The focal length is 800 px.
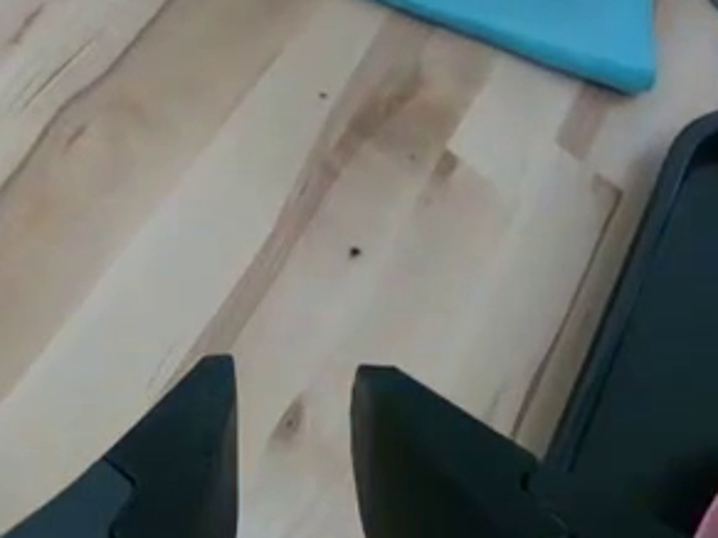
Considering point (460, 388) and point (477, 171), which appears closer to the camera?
point (460, 388)

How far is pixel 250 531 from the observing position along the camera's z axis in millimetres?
294

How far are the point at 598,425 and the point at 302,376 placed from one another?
13.5 centimetres

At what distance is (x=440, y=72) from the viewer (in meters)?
0.410

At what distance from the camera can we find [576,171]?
42.3 centimetres

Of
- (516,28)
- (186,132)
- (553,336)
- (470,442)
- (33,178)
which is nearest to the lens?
(470,442)

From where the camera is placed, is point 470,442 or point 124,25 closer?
point 470,442

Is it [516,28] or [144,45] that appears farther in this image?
[516,28]

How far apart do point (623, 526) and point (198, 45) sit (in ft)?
1.084

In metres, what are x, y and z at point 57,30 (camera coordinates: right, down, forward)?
(-0.132, -0.105, 0.333)

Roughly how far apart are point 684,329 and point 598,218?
65 mm

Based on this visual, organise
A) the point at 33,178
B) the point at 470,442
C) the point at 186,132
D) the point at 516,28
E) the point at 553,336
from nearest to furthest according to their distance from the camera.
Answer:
the point at 470,442, the point at 33,178, the point at 186,132, the point at 553,336, the point at 516,28

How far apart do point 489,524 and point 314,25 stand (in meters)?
0.350

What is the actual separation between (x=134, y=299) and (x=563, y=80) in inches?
10.33

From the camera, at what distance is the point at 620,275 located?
391 millimetres

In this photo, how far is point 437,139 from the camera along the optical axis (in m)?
0.395

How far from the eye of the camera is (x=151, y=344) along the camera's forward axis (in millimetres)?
302

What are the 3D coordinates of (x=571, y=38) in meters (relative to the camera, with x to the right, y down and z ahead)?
(0.109, -0.122, 0.442)

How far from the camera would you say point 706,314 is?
0.415m

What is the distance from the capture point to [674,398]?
390 millimetres

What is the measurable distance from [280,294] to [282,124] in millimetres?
82

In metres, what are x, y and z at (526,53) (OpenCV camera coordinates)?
(0.085, -0.113, 0.435)

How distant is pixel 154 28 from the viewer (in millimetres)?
353
